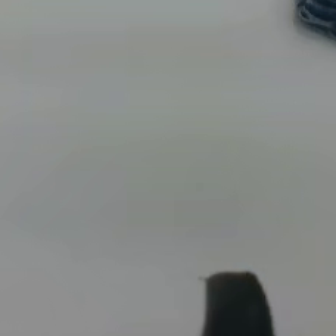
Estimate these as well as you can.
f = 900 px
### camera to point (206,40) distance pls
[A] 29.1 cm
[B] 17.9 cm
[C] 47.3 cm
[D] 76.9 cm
C

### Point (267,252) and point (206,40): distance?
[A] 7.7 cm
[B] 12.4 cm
B

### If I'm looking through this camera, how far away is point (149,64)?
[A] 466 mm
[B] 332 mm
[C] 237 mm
A

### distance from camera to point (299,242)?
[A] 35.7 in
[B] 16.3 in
B

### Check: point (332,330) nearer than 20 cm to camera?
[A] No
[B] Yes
A

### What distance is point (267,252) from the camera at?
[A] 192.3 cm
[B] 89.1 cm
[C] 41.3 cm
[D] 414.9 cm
C

